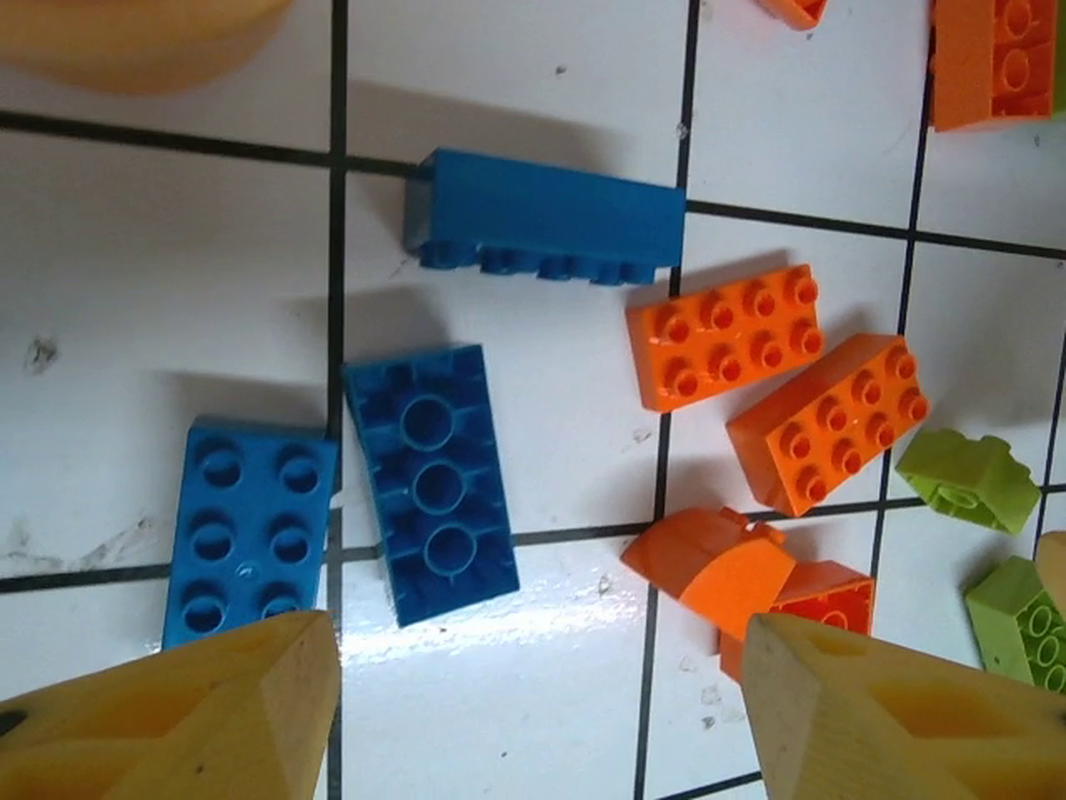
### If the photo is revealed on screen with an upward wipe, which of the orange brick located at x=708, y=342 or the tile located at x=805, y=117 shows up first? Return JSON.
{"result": "the orange brick"}

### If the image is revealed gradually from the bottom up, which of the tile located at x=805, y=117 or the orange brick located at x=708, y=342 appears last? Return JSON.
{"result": "the tile"}

